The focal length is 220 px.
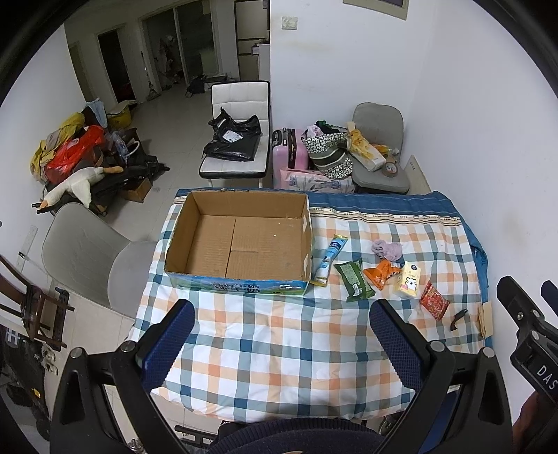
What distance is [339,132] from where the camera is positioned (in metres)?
1.23

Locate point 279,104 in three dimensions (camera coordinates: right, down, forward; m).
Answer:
(-0.003, -0.872, 1.210)

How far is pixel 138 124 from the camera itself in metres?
2.48

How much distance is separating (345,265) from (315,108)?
1.13 m

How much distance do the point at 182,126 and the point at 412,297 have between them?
9.618ft

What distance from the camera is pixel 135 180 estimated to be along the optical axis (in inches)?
61.92

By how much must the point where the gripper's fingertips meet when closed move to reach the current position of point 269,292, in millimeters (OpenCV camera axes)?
(-25, 91, 354)

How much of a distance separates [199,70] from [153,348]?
4689 mm

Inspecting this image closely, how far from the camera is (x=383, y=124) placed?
1146 mm

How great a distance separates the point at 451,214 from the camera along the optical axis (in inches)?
24.16

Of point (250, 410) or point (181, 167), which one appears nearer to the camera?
point (250, 410)

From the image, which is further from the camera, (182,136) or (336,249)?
(182,136)

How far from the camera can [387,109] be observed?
107.8cm

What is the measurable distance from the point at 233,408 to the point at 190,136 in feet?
8.43

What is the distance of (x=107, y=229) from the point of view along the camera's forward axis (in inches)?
31.11

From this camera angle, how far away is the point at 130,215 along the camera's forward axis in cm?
152.3

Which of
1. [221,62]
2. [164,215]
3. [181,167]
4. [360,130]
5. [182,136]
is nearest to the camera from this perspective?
[360,130]

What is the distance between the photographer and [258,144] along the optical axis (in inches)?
51.77

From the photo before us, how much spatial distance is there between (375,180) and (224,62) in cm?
352.4

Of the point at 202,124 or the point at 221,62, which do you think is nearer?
the point at 202,124

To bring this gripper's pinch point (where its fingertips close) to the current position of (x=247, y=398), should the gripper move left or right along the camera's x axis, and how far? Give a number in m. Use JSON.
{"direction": "left", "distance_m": 0.072}

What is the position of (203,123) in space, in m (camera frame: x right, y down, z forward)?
(-0.973, -1.446, 2.316)

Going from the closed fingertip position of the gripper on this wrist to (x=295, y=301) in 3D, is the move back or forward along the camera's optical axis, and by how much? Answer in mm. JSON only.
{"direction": "forward", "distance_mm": 364}

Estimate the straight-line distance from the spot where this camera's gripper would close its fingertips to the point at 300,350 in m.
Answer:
0.38

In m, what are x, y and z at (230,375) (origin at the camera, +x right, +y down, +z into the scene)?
(-0.108, 0.301, 0.390)

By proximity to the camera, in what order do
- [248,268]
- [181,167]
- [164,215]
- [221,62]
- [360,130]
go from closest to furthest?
1. [248,268]
2. [360,130]
3. [164,215]
4. [181,167]
5. [221,62]

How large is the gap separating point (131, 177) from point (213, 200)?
1.47 meters
